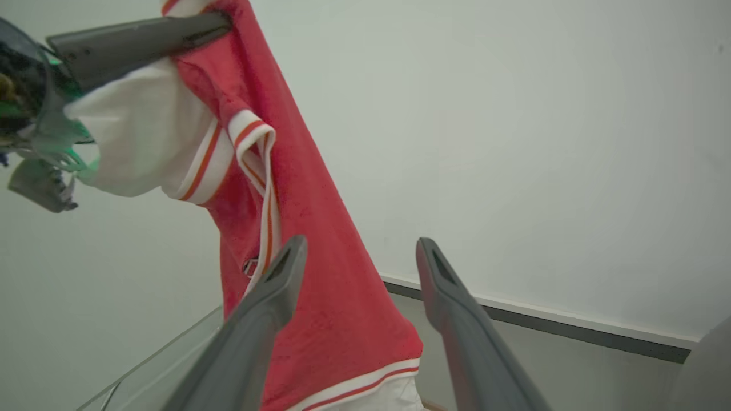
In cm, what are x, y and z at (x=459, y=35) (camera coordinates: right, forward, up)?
(18.5, 52.6, 37.0)

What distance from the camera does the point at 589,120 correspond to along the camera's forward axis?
0.472 m

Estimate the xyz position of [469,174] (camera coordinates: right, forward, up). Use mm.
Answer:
(240, 627, 121)

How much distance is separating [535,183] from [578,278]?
0.776 ft

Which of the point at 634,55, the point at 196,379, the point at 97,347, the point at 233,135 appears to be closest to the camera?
the point at 196,379

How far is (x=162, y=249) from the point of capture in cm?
67.6

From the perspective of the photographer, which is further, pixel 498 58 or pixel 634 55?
pixel 498 58

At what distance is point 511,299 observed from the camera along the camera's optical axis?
70.2 cm

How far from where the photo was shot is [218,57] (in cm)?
14.1

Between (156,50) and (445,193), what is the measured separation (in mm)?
628

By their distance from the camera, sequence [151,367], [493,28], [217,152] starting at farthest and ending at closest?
[151,367] → [493,28] → [217,152]

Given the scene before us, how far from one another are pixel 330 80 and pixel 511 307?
0.745m

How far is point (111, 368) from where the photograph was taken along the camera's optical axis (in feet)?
1.954

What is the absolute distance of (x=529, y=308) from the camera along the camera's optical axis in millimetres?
671

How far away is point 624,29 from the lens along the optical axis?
0.399 m

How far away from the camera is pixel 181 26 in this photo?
0.130 m

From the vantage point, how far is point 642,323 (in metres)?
0.555

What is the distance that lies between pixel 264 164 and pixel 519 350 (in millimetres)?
716

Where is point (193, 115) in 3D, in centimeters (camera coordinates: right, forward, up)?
(-9.2, 14.9, 6.1)

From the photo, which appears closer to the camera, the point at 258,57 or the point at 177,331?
the point at 258,57

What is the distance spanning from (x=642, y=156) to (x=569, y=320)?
379 mm

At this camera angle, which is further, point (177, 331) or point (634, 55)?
point (177, 331)

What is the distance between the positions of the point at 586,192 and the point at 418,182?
346 mm
